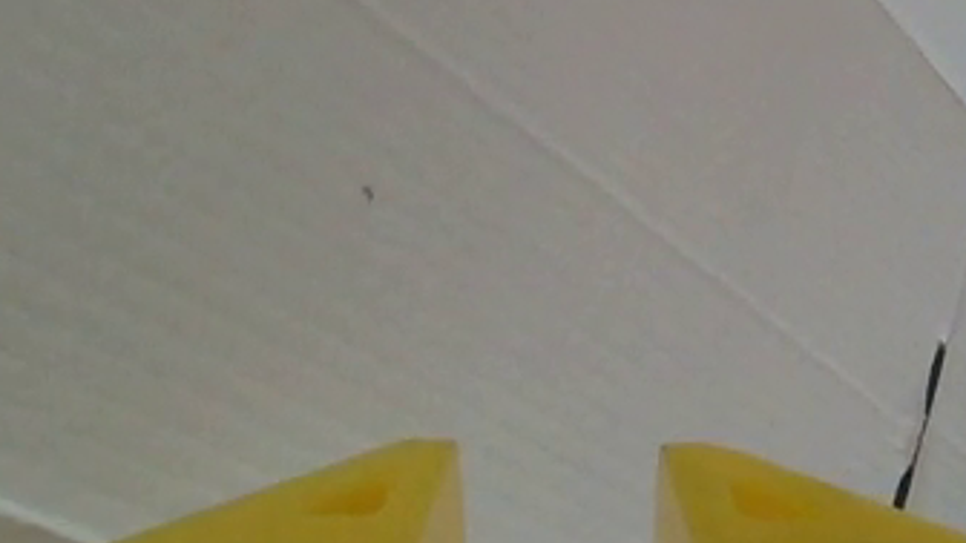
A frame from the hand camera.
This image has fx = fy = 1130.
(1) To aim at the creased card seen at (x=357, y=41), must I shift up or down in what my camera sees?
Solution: Up
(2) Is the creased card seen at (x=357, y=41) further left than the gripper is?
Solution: Yes
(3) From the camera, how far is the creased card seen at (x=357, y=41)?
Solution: 138 mm
